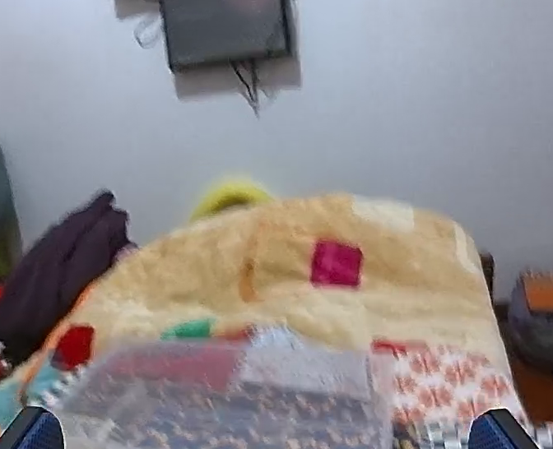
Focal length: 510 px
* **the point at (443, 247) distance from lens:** 86.6 centimetres
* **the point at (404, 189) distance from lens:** 162.3 centimetres
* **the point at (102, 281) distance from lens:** 95.2 centimetres
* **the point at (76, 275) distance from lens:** 95.8 centimetres
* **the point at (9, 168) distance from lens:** 180.0 centimetres
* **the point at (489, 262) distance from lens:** 103.7 centimetres
